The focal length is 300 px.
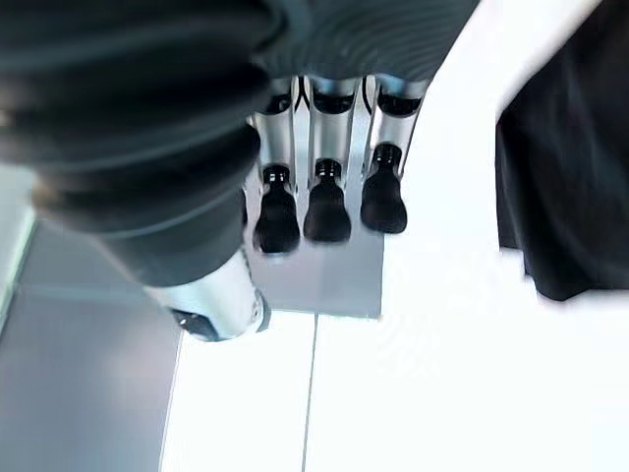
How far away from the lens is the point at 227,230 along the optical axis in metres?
0.099

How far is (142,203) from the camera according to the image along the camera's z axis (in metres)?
0.068

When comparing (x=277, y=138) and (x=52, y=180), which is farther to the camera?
(x=277, y=138)

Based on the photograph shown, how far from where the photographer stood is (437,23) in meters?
0.067

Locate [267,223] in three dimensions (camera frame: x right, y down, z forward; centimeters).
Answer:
(-2.0, -1.2, 15.1)

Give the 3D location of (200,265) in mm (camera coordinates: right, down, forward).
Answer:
(-39, 6, 110)

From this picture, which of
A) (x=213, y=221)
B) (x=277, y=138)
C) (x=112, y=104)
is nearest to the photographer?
(x=112, y=104)

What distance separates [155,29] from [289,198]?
0.366 feet

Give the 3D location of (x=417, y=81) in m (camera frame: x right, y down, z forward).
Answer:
(0.032, -0.048, 0.085)

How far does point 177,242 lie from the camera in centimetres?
9.7

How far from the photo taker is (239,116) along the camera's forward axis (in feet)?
0.211

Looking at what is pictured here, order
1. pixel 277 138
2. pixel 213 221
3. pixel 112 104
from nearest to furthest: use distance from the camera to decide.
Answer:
1. pixel 112 104
2. pixel 213 221
3. pixel 277 138

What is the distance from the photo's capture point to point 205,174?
7.0 cm

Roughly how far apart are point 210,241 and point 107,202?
36 millimetres

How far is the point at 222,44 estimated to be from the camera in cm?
5.3

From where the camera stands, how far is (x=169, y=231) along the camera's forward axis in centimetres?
9.0

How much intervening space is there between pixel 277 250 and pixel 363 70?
3.38 inches

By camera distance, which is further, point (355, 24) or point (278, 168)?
point (278, 168)

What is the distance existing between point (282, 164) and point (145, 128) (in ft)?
0.308

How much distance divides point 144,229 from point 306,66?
0.195 ft

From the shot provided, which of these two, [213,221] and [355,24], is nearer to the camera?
[355,24]

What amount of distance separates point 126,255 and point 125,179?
0.136ft

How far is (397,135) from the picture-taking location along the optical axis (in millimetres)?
128
